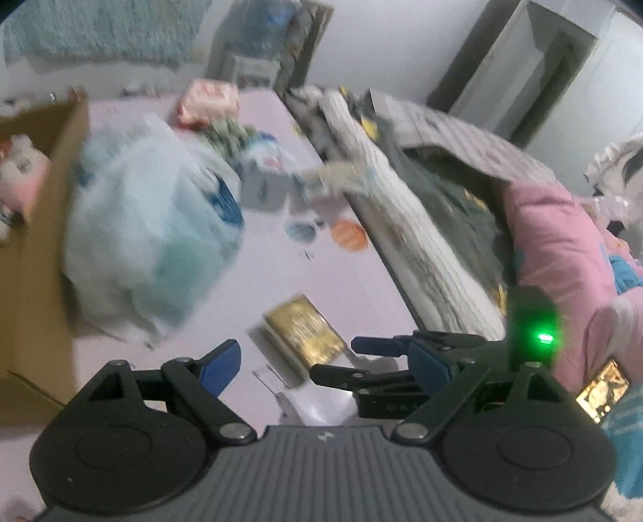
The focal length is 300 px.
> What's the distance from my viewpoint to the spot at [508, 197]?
Roughly 59.4 cm from the viewpoint.
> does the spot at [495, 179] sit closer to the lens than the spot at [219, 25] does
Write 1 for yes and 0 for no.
1
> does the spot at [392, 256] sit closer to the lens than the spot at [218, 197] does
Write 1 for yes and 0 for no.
0
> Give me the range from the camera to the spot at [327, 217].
43.5 cm or so.
